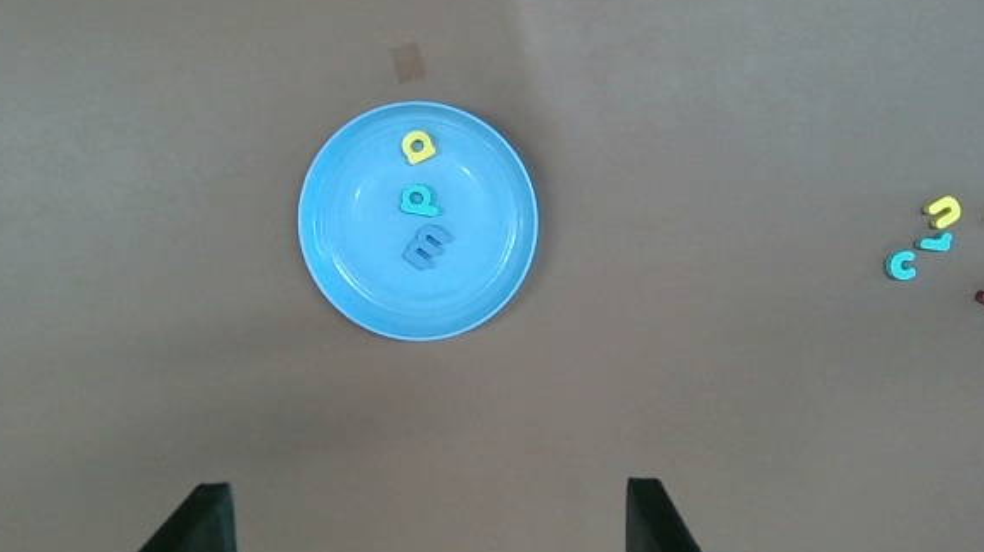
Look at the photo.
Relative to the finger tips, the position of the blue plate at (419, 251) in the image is higher.
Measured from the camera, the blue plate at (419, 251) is 22.3 inches away.
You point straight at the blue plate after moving 1.5 inches to the left and 0.8 inches up.
